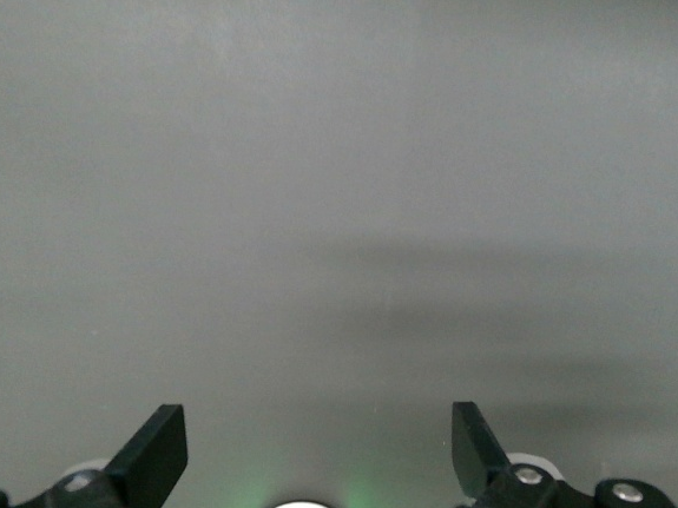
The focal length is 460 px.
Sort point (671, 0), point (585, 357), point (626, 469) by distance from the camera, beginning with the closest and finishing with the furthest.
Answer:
point (671, 0) → point (585, 357) → point (626, 469)

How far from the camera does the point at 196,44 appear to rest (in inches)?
19.70

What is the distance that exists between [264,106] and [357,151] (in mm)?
116

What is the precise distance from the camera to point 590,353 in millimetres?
603

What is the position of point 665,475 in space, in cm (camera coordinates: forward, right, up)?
(65.6, 48.3, -32.8)

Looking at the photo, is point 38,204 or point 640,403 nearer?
point 38,204

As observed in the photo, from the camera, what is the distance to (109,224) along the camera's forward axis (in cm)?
55.1

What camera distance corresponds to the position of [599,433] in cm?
63.5

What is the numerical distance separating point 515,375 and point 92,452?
0.593 m

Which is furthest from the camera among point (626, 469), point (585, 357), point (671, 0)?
point (626, 469)

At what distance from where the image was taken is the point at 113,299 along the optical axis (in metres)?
0.576

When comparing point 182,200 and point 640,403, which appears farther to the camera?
point 640,403

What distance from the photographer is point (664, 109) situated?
20.54 inches

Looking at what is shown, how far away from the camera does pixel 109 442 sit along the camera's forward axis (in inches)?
24.82

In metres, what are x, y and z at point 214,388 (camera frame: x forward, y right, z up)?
(0.610, -0.167, -0.179)

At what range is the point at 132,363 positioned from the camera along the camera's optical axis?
0.599m

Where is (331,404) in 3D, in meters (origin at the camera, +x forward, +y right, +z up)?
(0.618, -0.009, -0.205)

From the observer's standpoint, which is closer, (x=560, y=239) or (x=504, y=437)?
(x=560, y=239)

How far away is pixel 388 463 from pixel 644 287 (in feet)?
1.378

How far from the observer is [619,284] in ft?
1.897

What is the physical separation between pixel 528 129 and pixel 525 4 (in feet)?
0.435

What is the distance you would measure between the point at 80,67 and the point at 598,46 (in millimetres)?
574

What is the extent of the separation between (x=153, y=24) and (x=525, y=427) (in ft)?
2.255
